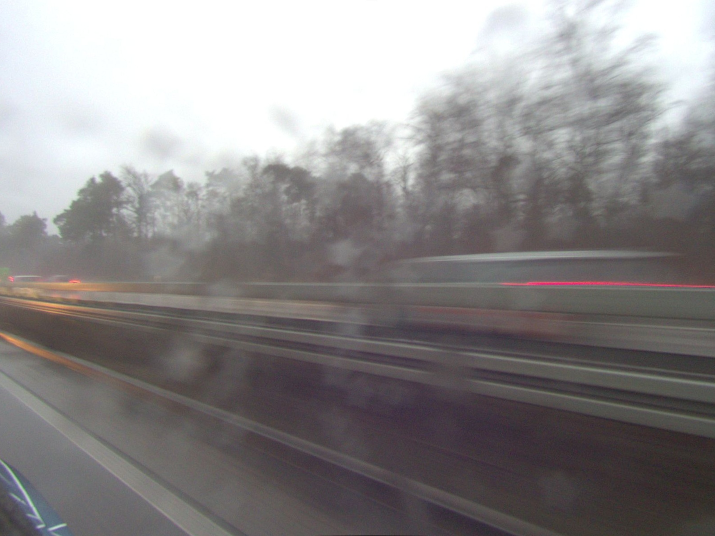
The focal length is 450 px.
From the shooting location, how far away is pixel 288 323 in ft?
42.8

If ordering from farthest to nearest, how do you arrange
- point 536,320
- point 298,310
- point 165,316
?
point 165,316 → point 298,310 → point 536,320

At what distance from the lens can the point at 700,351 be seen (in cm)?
305

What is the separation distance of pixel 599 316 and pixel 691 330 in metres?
0.53

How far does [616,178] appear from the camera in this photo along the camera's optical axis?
1001 inches

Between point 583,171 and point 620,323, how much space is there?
29.9 metres

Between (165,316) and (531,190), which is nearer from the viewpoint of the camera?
(165,316)

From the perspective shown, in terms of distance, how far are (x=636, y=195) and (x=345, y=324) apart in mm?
23878

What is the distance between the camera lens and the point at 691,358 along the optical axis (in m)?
3.07

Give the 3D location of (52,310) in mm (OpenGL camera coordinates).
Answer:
(-7669, -1033, -11528)

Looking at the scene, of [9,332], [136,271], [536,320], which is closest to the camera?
[536,320]

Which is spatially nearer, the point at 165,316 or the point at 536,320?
the point at 536,320

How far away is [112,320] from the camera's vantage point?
342 inches

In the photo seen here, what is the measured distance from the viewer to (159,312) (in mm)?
8923

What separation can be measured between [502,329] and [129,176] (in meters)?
85.6

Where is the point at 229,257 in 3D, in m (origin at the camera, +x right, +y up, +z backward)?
(-17.03, 1.30, -60.45)

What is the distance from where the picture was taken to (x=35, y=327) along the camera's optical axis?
10.4m

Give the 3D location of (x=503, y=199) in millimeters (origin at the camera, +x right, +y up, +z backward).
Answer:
(10337, 4714, -31140)

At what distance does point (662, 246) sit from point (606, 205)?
23.2 meters

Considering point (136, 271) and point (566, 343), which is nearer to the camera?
point (566, 343)

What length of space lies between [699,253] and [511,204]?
1048 inches

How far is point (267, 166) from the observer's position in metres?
2.25

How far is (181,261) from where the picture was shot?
229 ft
